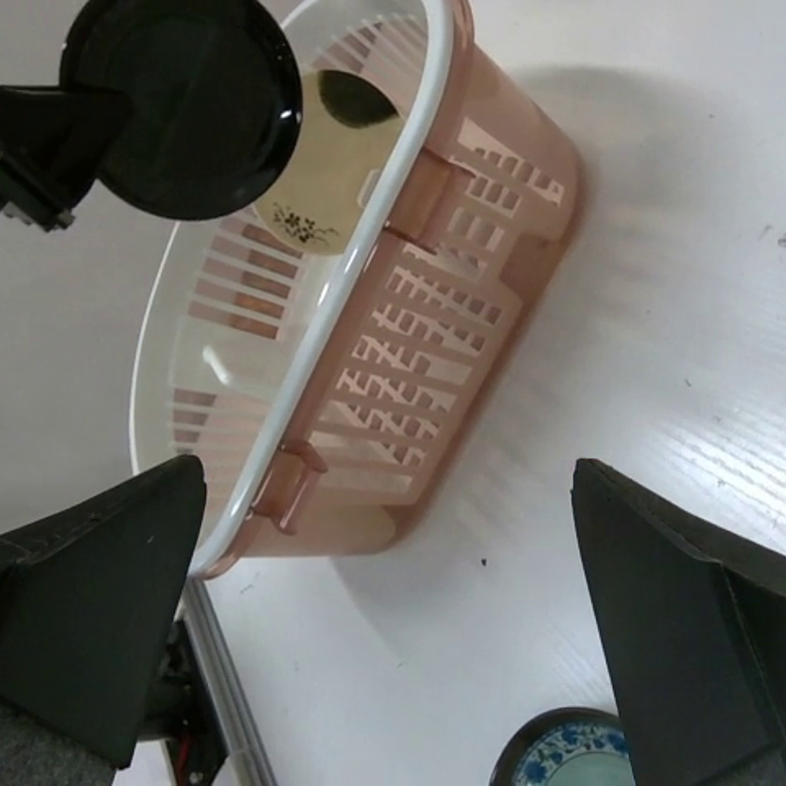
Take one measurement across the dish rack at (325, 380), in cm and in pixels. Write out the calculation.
Physical size ≈ 33.6 cm
Opposite edges: (195, 573), (474, 45)
Apparent size = √((474 - 195)² + (573 - 45)²) = 597 px
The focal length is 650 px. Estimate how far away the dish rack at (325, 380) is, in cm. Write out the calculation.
Distance = focal length × physical size / apparent size = 650 × 33.6 / 597 = 36.6 cm
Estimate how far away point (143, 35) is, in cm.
38.2
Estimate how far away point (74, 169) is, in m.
0.373
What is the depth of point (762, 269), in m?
0.335
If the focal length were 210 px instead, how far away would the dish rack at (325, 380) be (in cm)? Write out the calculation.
Distance = focal length × physical size / apparent size = 210 × 33.6 / 597 = 11.8 cm
